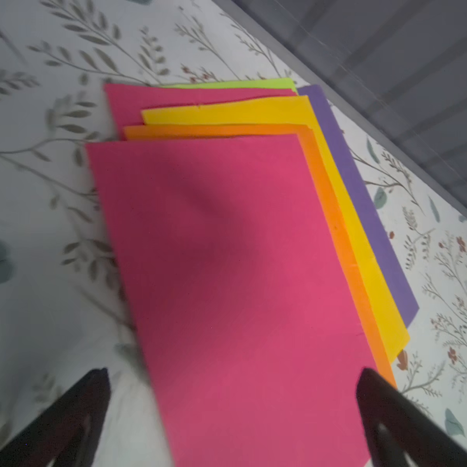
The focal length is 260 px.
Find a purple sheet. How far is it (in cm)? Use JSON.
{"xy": [379, 240], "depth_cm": 23.0}
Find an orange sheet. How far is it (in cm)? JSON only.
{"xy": [150, 132], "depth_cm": 14.7}
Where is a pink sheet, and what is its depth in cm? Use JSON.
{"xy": [254, 343], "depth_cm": 15.1}
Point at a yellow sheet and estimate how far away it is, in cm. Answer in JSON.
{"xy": [273, 109], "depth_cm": 19.9}
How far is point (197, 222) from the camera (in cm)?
14.9
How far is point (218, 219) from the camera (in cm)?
15.7
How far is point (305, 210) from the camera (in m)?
0.192
